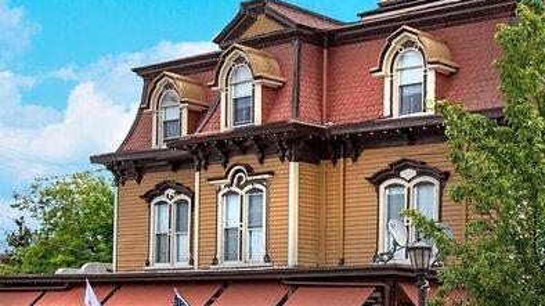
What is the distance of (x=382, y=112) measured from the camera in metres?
31.5

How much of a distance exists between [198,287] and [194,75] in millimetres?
8372

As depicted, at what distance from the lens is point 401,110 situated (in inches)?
1229

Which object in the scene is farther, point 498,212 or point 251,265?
point 251,265

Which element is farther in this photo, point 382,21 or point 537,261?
point 382,21

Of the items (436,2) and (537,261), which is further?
(436,2)

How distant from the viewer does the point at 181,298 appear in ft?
95.8

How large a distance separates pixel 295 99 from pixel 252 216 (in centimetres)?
334

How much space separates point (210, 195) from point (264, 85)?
356 cm

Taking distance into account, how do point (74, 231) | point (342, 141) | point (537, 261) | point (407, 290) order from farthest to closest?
point (74, 231), point (342, 141), point (407, 290), point (537, 261)

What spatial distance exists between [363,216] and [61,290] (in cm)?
873

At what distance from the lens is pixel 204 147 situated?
1354 inches

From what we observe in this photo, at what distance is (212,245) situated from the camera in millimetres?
34433

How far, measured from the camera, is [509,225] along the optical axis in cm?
1902

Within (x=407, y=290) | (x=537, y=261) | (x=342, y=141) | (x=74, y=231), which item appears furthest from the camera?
(x=74, y=231)

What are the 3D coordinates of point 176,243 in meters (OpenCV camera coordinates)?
(-2.70, 2.54, 35.87)

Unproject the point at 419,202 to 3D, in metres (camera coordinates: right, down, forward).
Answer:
(3.59, 1.21, 30.64)

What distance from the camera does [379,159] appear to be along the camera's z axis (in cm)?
3146

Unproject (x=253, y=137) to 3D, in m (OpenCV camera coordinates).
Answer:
(-0.48, -0.39, 32.78)

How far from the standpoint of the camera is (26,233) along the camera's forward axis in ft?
203

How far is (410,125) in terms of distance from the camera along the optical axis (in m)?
30.2

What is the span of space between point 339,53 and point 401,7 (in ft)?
9.90

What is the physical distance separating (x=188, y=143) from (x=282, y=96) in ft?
9.81
